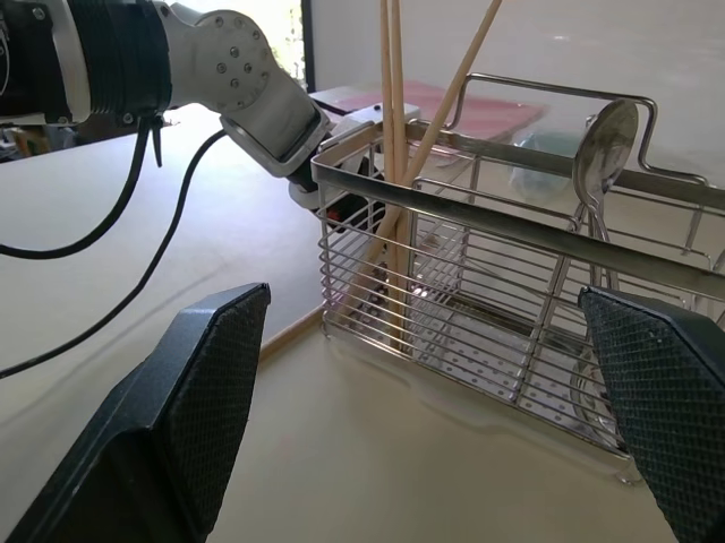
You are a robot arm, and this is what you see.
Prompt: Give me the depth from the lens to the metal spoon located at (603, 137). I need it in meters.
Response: 0.208

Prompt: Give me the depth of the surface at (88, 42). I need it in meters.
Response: 0.210

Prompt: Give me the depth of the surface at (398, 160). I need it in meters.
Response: 0.282

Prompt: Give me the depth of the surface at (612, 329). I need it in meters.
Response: 0.089

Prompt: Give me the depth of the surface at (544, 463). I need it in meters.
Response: 0.248

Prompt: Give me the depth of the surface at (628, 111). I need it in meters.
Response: 0.208

